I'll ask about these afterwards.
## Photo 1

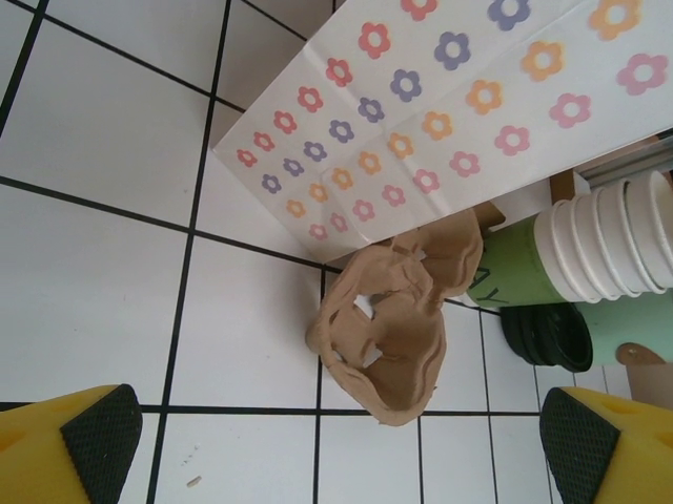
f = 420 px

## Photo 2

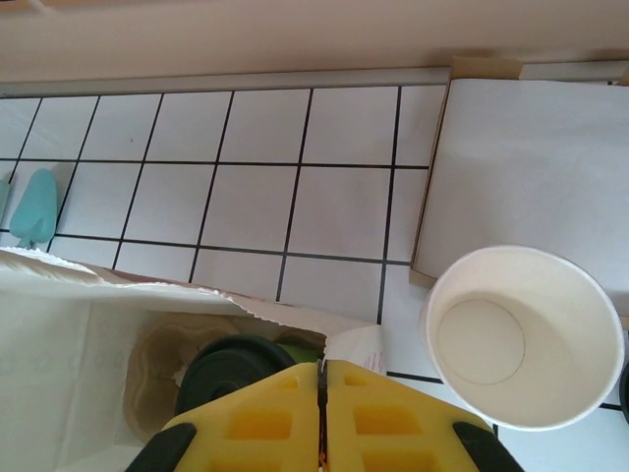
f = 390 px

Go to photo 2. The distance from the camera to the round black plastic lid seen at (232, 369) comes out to 22.4 centimeters.
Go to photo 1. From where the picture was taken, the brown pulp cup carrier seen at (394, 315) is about 31.9 centimeters away.
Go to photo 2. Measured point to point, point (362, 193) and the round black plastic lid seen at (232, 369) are 23.2 centimeters apart.
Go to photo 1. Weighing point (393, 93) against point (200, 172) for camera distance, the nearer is point (393, 93).
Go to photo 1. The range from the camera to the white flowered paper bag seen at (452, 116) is 18.1 centimeters.
